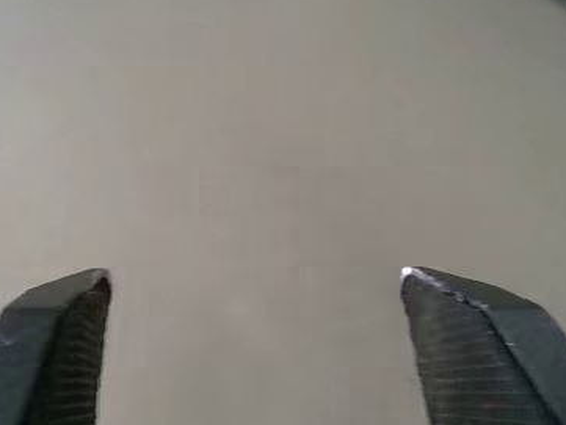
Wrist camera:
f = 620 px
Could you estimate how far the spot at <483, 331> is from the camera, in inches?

3

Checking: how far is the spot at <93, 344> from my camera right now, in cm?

8

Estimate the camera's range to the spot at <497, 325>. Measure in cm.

7

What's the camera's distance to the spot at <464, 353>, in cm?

8

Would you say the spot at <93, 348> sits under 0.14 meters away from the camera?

yes

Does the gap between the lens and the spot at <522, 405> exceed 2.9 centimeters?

yes

